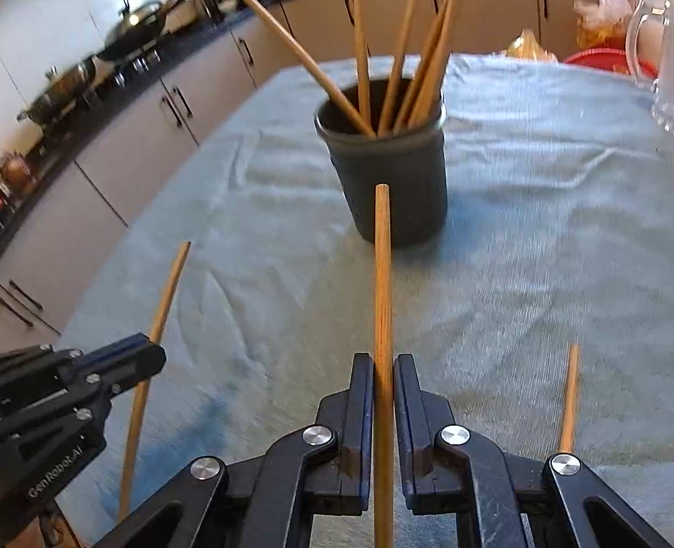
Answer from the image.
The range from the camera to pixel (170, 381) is 24.9 centimeters.
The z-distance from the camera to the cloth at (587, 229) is 21.5 centimeters.
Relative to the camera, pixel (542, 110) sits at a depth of 30.9 centimeters.
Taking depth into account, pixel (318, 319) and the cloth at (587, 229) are 20.7 centimeters apart.
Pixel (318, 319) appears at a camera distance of 24.2 centimeters.
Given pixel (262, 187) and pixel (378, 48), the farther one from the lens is pixel (378, 48).
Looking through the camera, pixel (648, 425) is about 12.9 centimeters away.
